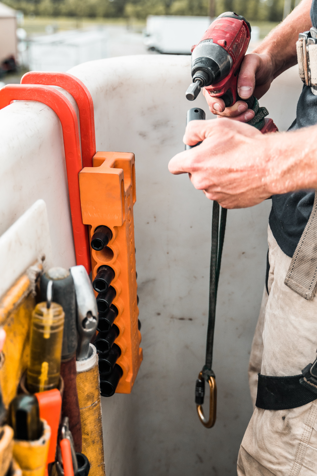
Question: 2 centimeters wide hole, the yellow cylindrical tool near (45, 348) pass or not
Answer: No

Question: I'd like the real length of the metal carabiner near (211, 403), please. Use cm.
Answer: 10.4

Question: In terms of depth, which comes first from the camera: the yellow cylindrical tool near (45, 348) or the black lanyard strap near (212, 315)?
Answer: yellow cylindrical tool

Question: Give an estimate of the overall length of the orange socket holder near (119, 251). Use cm.
Answer: 38.6

Question: Need depth of the metal carabiner near (211, 403) from the camera. Use cm.
Answer: 119.4

